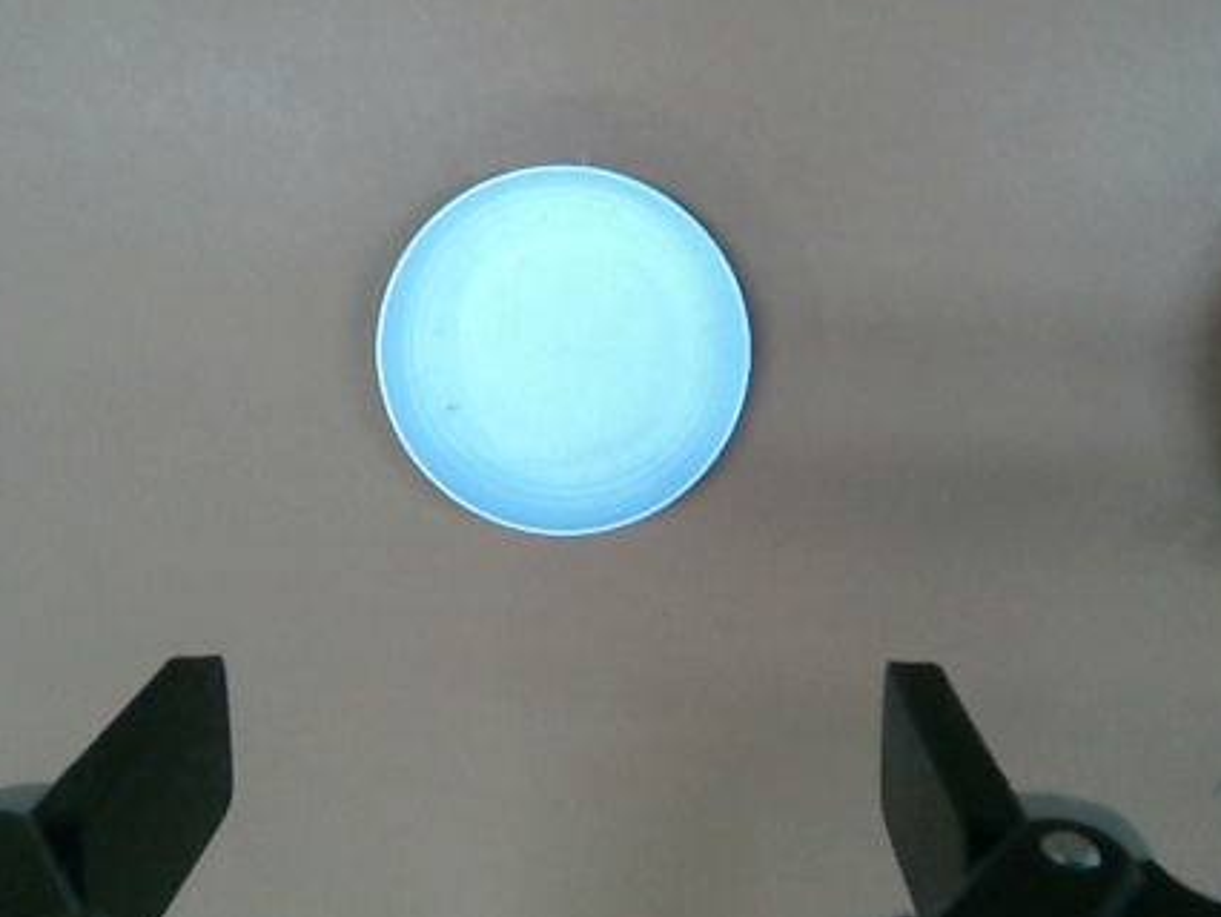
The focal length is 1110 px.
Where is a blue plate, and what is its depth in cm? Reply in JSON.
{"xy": [563, 353], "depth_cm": 60.8}
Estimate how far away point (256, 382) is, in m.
0.620
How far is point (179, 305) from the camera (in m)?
0.615
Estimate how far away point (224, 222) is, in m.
0.610
